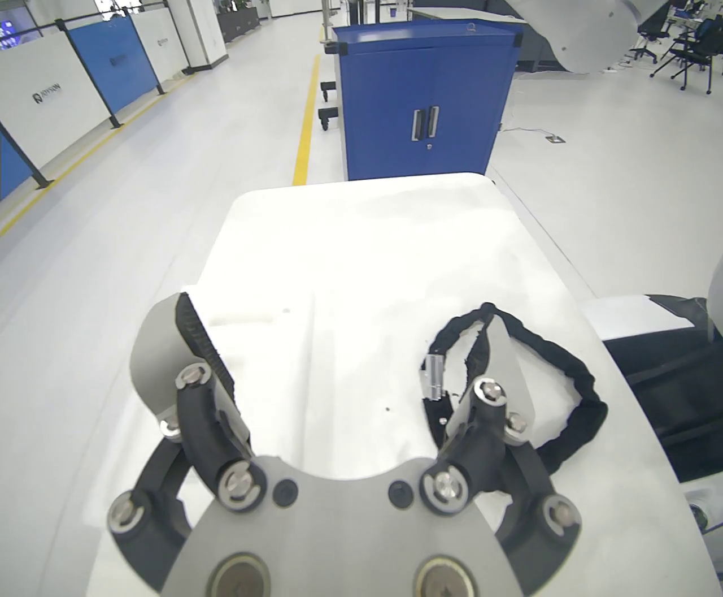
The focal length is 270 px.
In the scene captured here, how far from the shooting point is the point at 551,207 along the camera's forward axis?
4.975ft

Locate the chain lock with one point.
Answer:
(586, 408)

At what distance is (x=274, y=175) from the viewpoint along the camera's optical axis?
196.0cm

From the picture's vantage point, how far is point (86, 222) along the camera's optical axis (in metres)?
1.812

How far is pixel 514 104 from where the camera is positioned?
2.546 m

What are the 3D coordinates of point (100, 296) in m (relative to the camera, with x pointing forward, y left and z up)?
(1.335, 1.266, 0.035)

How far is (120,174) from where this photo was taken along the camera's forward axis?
7.371ft

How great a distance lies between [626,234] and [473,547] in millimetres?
1996

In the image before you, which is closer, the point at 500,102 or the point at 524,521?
the point at 524,521

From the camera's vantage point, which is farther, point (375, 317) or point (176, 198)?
point (176, 198)

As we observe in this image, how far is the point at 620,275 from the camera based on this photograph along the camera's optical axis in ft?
3.851

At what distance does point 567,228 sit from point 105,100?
490.6cm

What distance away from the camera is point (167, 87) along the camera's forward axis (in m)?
4.231

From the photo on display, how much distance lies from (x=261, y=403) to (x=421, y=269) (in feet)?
1.030

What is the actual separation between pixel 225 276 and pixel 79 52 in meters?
4.422

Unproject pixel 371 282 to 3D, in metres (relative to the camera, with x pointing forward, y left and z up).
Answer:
(0.439, -0.043, 0.033)

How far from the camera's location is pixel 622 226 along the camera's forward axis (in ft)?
4.506

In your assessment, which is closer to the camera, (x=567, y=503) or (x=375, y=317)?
(x=567, y=503)
